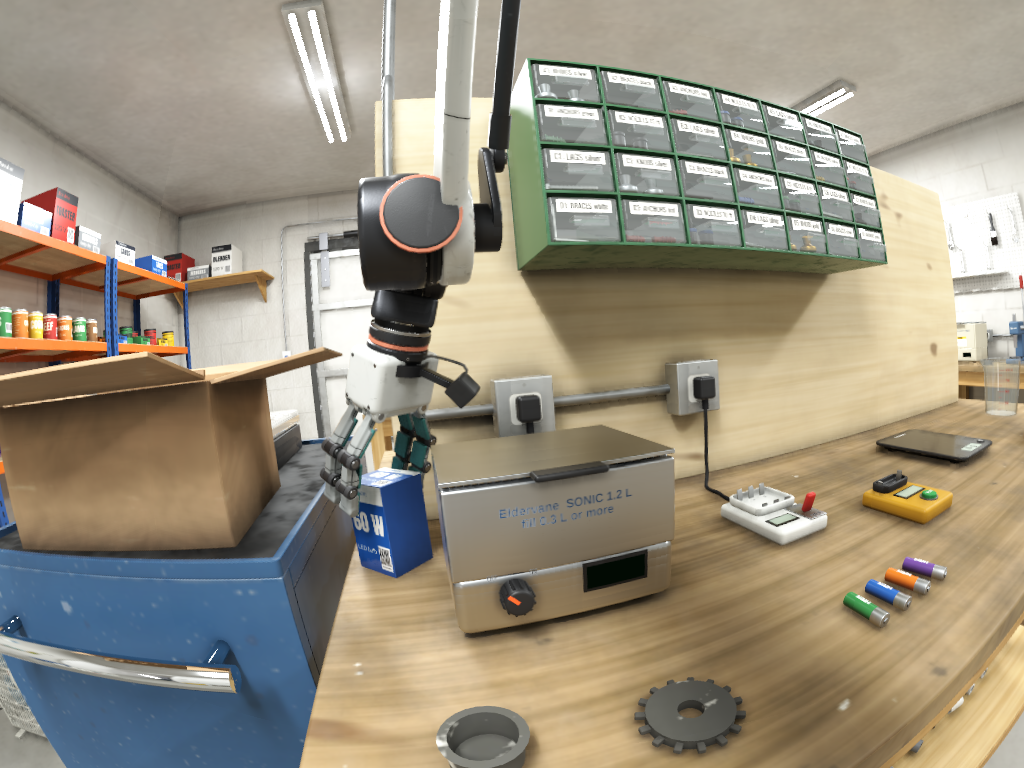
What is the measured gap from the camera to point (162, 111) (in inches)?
64.23

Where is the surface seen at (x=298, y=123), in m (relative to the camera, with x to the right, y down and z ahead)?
(-1.219, -1.488, 2.185)

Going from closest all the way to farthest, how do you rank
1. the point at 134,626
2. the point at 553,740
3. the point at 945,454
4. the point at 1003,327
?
the point at 553,740, the point at 134,626, the point at 945,454, the point at 1003,327

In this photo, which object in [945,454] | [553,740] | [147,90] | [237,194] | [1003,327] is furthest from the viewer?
[237,194]

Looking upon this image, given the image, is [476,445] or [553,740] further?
[476,445]

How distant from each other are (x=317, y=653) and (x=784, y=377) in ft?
2.877

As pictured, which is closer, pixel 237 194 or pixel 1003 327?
pixel 1003 327

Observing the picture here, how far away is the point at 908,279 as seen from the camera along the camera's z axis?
0.895 meters

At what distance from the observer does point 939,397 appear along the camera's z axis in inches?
37.48

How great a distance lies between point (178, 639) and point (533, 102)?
708mm

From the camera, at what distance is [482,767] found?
18.7 cm

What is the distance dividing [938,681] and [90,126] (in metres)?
3.221

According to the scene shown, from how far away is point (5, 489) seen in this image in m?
1.136

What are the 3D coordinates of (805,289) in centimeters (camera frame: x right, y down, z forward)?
(59.5, -19.2, 80.5)

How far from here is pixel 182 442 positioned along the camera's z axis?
14.03 inches

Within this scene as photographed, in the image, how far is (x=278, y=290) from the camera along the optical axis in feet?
10.841

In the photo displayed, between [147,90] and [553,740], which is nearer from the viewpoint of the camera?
[553,740]

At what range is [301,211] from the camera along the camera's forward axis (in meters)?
3.305

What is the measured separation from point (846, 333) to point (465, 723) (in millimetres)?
1025

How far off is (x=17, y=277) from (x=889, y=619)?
2.942m

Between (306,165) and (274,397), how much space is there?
1.770 m

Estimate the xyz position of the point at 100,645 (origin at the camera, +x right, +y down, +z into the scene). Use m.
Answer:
(-0.415, 0.264, 0.286)

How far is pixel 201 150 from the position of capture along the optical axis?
7.094 feet
